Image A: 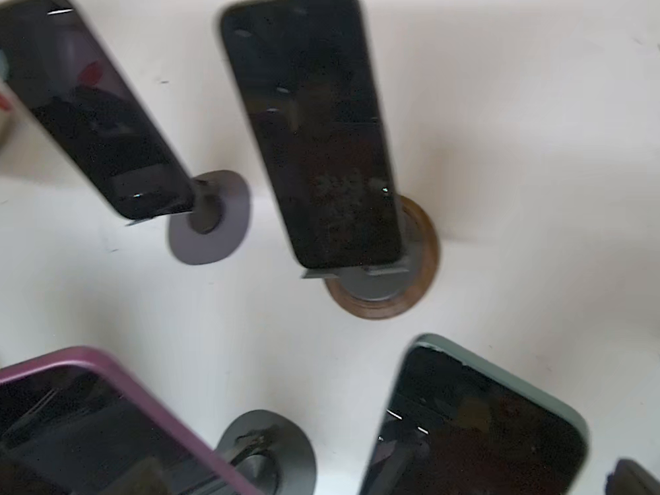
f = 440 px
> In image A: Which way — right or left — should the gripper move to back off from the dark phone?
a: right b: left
b: left
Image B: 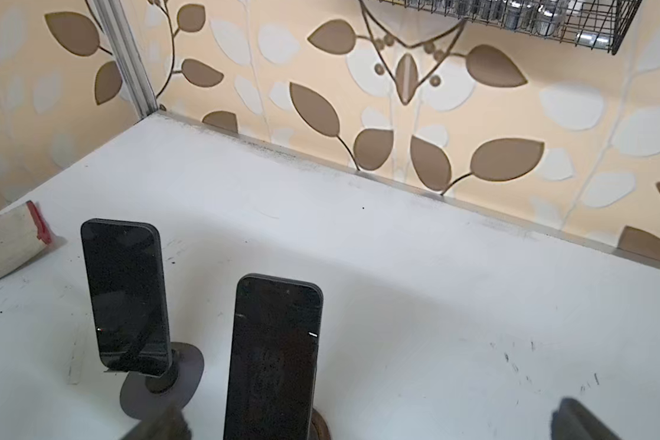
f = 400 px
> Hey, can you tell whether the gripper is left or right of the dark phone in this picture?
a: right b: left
a: right
